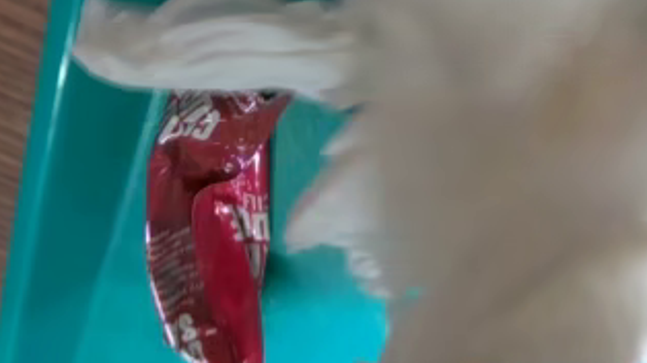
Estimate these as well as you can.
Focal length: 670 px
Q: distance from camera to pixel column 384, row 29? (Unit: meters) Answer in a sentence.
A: Looking through the camera, pixel column 384, row 29 is about 0.103 meters away.
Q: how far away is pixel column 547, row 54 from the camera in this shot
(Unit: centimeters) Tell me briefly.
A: Pixel column 547, row 54 sits 9.8 centimeters from the camera.
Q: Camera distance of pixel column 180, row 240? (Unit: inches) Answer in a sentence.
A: Relative to the camera, pixel column 180, row 240 sits at a depth of 5.4 inches.
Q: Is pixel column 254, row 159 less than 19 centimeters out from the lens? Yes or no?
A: Yes.
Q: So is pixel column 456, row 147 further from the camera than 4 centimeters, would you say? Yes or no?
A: Yes.
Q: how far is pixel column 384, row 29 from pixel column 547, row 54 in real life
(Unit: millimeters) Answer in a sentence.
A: The segment joining pixel column 547, row 54 and pixel column 384, row 29 has a length of 25 millimeters.
